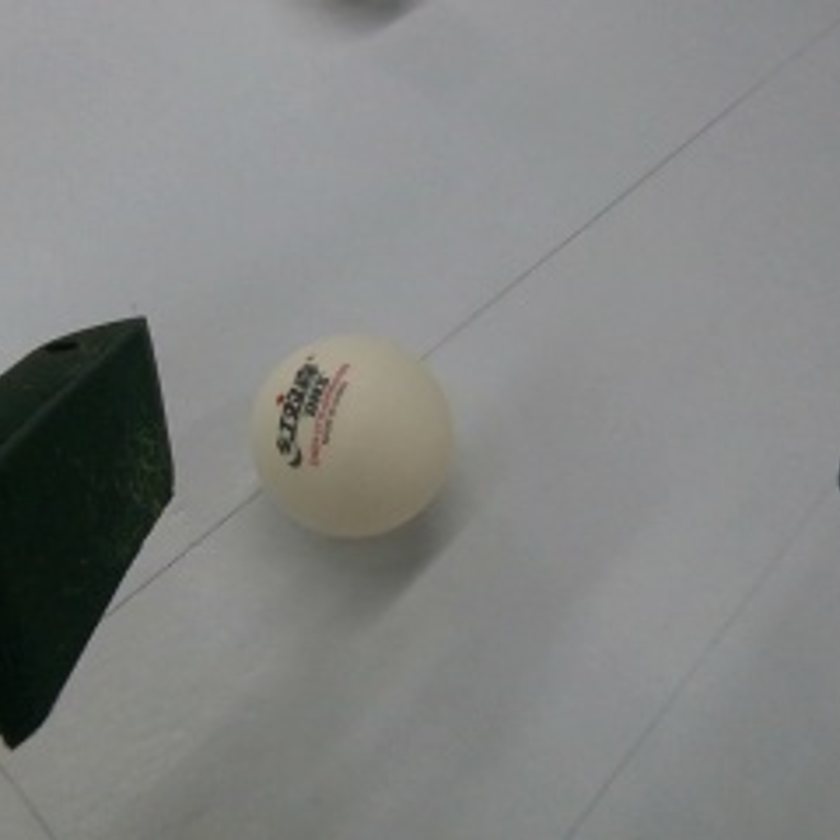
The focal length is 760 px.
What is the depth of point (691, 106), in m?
0.243
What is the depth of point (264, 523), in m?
0.161
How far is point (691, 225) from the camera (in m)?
0.217
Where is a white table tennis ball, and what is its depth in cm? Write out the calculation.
Location: (351, 421)
Endpoints: (253, 435), (453, 435)
Apparent size = 453 - 253 = 200 px
Actual size ≈ 3.7 cm
Distance = focal length × actual size / apparent size = 760 × 3.7 / 200 = 14.1 cm
